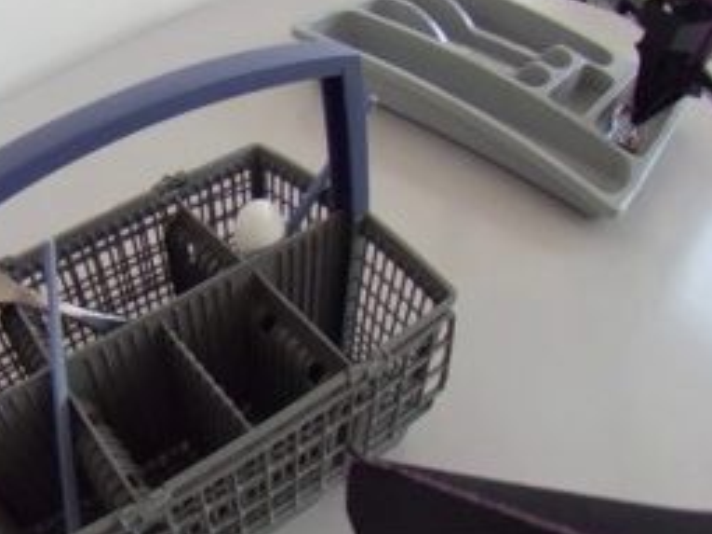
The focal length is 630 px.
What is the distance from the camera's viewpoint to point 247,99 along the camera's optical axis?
23.94 inches

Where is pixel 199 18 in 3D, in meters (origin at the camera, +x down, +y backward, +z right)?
(-0.323, -0.757, -0.184)

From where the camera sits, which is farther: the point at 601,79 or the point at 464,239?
the point at 601,79

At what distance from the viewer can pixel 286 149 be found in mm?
549

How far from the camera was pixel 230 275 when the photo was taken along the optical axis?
0.276 m

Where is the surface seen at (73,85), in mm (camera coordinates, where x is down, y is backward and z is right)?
(-206, -626, -298)

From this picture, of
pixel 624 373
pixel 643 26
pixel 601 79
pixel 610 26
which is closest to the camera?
pixel 624 373

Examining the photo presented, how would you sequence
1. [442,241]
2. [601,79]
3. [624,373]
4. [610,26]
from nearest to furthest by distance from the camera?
[624,373]
[442,241]
[601,79]
[610,26]

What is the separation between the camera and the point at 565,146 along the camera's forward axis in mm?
568

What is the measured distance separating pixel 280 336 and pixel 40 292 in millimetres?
115

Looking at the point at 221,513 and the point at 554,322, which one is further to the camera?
the point at 554,322

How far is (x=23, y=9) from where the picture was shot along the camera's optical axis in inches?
23.26

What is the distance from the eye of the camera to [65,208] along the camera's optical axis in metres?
0.476

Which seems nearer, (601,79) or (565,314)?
(565,314)

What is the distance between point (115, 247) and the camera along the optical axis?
0.305m

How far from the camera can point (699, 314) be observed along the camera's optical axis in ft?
1.490

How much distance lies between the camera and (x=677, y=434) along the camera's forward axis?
0.376m

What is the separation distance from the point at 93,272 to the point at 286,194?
0.386 ft

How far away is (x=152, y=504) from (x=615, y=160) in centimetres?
49.3

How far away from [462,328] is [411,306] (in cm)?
12.6

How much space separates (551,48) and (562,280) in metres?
0.320

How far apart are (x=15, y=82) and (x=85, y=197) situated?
0.260 m

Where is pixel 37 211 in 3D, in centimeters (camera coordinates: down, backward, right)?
(-4.9, -47.2, -25.8)
